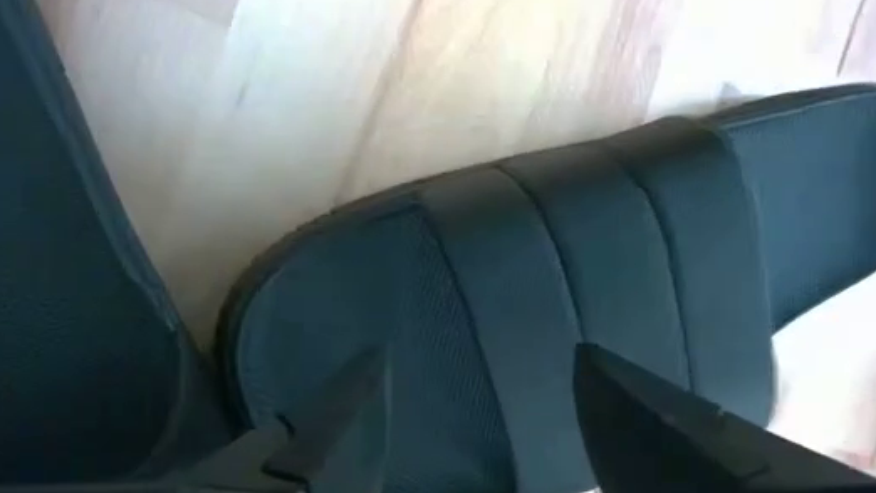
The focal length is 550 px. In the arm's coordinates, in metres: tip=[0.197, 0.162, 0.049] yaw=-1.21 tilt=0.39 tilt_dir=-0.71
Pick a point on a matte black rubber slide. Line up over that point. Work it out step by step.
Matte black rubber slide: pixel (645, 242)
Where the gripper would land: (441, 321)
Error right in the image ~ 0.058 m
Error up in the image ~ 0.019 m
Image right, in the arm's axes = (cos(yaw), sin(yaw)) = (cos(-1.21), sin(-1.21)) = (0.353, -0.936)
Image up, in the arm's axes = (-sin(yaw), cos(yaw)) = (0.936, 0.353)
Move = error right * image right + error up * image up = 0.058 * (0.353, -0.936) + 0.019 * (0.936, 0.353) = (0.038, -0.048) m
Goal = tip + move = (0.197, 0.162) + (0.038, -0.048) = (0.235, 0.114) m
Distance to move = sqrt(0.038**2 + (-0.048)**2) = 0.061 m
Lined up to begin with (within 0.02 m)? 0.061 >= 0.02, so no
